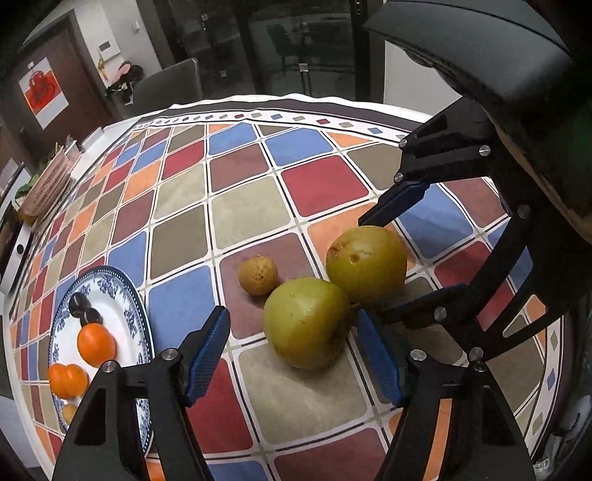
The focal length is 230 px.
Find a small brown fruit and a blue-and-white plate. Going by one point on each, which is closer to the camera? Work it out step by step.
Small brown fruit: pixel (258, 276), depth ~ 14.0 cm
Blue-and-white plate: pixel (114, 296), depth ~ 16.5 cm
Depths: 14.0 < 16.5
Closer to the camera: small brown fruit
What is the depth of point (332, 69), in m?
0.893
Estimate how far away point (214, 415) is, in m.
0.117
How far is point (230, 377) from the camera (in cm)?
13.1
